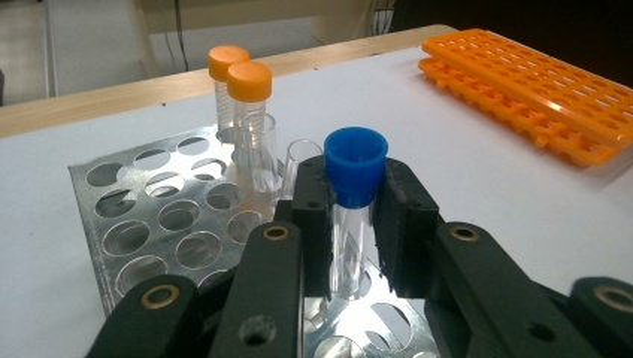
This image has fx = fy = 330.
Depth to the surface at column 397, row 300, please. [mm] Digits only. 124
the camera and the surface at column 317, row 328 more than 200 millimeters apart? nope
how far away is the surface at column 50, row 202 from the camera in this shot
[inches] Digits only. 9.5
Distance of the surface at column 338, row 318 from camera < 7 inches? yep
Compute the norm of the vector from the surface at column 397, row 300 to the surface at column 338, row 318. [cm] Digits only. 2.7
